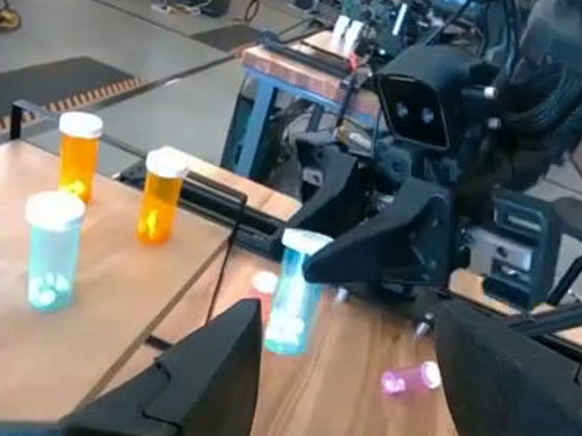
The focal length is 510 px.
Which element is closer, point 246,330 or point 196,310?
point 246,330

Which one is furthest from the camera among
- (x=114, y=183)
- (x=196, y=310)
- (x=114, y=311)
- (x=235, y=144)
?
(x=235, y=144)

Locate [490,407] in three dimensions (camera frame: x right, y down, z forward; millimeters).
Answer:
(32, 31, 79)

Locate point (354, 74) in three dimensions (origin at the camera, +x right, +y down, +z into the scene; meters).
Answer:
(0.208, -0.467, 1.657)

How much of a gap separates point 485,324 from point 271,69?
5.231 ft

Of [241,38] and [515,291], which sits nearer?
[515,291]

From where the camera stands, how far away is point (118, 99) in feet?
10.24

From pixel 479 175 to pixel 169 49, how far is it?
4.37 m

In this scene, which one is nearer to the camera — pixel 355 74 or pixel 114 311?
pixel 114 311

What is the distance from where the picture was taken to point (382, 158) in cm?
28.0

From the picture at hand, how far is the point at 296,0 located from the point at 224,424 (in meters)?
6.57

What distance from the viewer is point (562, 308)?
576mm

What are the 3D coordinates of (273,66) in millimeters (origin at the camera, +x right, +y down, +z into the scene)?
(-54, -472, 1602)

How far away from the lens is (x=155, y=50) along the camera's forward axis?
13.545ft

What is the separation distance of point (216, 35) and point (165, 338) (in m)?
5.08

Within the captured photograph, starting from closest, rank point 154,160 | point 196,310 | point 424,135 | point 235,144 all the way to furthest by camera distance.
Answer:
point 424,135, point 154,160, point 196,310, point 235,144

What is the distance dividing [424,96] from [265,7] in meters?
6.25

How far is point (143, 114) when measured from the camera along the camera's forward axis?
3031 millimetres

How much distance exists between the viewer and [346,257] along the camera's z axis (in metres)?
0.23

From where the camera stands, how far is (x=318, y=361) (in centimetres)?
51.7

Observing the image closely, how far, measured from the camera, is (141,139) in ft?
9.03

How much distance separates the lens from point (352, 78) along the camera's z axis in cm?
162.6

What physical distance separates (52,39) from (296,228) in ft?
13.13
